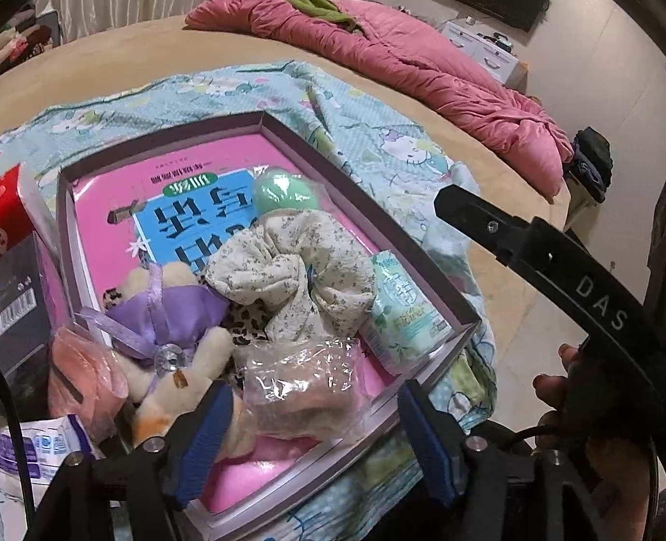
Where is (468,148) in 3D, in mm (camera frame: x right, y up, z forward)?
(260, 241, 497)

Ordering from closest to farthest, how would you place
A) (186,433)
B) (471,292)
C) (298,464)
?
(186,433), (298,464), (471,292)

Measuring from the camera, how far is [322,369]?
13.2cm

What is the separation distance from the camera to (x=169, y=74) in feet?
1.305

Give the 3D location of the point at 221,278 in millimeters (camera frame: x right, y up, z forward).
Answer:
(-58, -4, 148)

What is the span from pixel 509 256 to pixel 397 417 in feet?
0.340

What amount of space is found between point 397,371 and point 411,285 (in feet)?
0.192

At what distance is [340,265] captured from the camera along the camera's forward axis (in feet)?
0.555

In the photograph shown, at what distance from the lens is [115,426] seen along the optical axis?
0.084m

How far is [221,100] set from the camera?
14.01 inches

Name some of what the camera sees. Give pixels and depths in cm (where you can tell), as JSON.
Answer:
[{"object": "crumpled cream cloth", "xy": [292, 269], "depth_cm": 15.8}, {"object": "shallow pink tray", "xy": [458, 310], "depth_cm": 20.9}, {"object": "purple dress", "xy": [166, 322], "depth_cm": 11.3}, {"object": "clear plastic bag", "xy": [304, 389]}]

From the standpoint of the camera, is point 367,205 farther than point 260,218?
Yes

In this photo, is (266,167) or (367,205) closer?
(367,205)

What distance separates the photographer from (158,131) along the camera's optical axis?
0.748ft

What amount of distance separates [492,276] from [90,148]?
0.490 metres

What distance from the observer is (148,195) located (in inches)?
8.34

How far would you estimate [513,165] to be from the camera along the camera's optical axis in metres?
0.545

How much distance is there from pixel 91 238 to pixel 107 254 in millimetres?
25
